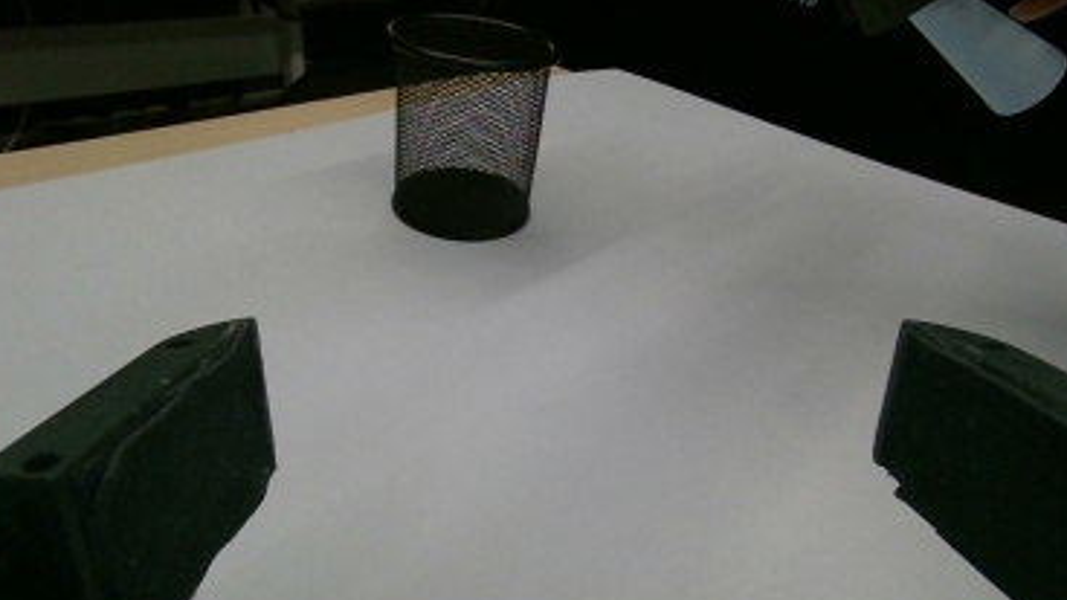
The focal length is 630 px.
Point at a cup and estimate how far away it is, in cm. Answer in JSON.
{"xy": [471, 126], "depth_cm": 31.3}
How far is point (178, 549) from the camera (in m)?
0.071
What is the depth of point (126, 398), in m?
0.069
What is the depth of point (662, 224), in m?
0.405
